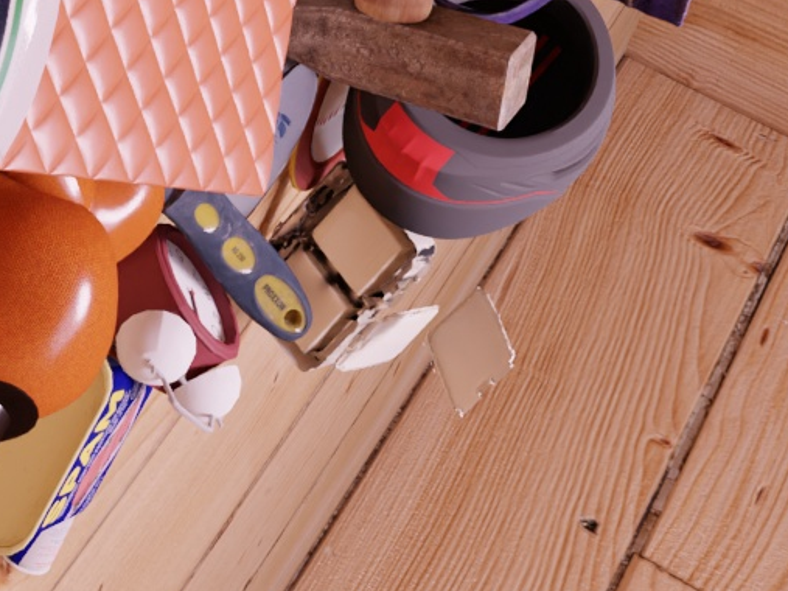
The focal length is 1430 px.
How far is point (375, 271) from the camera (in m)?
0.997
